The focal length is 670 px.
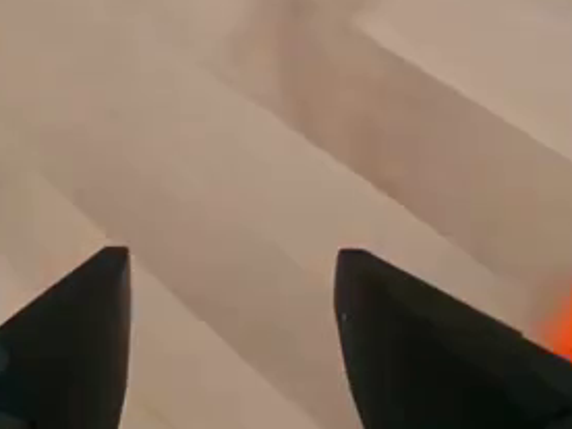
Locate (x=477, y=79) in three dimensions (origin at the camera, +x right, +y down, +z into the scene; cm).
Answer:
(7.2, -5.2, 26.8)

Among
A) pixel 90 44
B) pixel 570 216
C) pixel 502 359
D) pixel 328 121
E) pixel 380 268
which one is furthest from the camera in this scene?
pixel 90 44

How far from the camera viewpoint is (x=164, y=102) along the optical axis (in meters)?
0.31

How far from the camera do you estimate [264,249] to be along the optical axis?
0.964ft

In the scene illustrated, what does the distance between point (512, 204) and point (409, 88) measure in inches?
2.30

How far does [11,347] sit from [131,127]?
10.12 inches

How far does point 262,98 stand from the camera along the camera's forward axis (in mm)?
293

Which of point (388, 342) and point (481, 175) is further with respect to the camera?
point (481, 175)

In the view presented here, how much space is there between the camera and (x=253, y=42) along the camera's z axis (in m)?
0.29

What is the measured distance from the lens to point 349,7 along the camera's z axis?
0.923 feet

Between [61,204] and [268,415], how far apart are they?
141 millimetres

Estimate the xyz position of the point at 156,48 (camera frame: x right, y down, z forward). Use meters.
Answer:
(-0.062, -0.079, 0.307)

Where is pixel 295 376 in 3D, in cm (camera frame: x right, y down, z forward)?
(0.2, 6.7, 29.0)

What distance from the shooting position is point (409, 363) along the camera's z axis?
0.09m

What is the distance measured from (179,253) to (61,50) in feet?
0.40

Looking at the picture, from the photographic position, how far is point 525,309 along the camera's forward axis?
0.27 meters

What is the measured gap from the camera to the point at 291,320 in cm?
29.0

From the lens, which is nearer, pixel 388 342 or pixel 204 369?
pixel 388 342

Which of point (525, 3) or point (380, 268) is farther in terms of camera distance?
point (525, 3)

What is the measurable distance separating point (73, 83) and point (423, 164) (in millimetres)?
173

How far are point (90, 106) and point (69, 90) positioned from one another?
0.052 feet

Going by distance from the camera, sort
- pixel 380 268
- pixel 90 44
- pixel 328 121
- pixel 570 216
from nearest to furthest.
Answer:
pixel 380 268
pixel 570 216
pixel 328 121
pixel 90 44

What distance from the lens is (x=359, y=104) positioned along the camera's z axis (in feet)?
0.92
